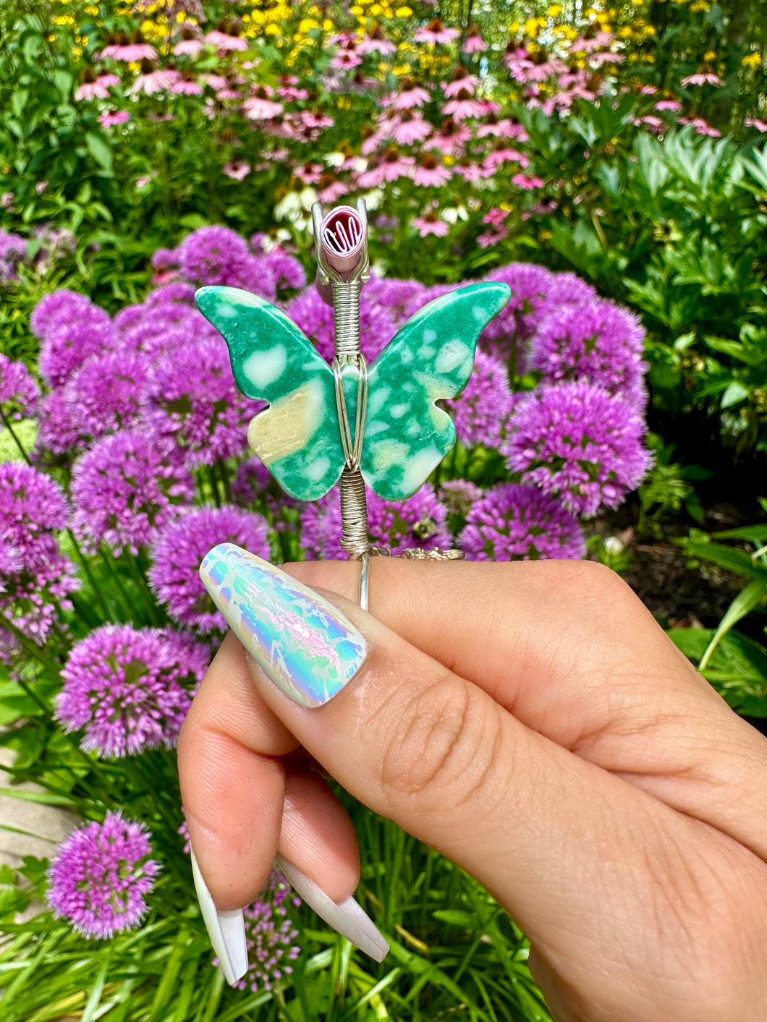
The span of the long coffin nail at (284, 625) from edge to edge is 12 mm.
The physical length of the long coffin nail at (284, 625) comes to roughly 26 mm.
